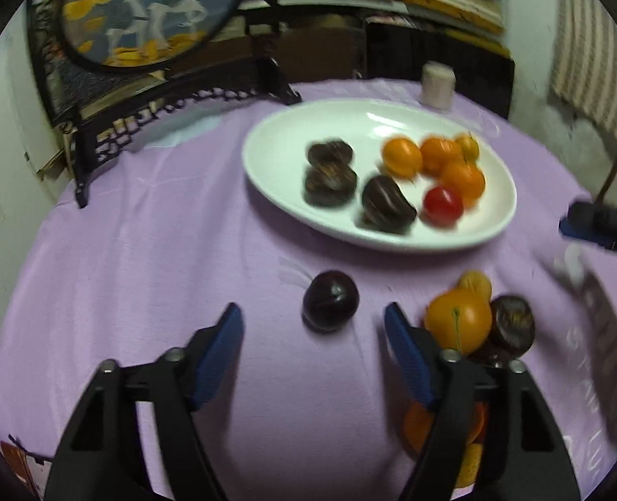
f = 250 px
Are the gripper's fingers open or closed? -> The gripper's fingers are open.
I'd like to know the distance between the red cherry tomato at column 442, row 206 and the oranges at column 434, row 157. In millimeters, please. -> Around 68 millimetres.
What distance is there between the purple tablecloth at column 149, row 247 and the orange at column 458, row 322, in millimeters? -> Around 217 millimetres.
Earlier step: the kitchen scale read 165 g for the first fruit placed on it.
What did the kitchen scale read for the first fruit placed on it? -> 165 g
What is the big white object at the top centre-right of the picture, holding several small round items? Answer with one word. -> Bowl
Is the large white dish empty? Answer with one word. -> No
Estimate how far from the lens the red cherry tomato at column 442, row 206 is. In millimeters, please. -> Around 153 millimetres.
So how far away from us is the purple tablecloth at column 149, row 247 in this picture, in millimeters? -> Around 175 millimetres.
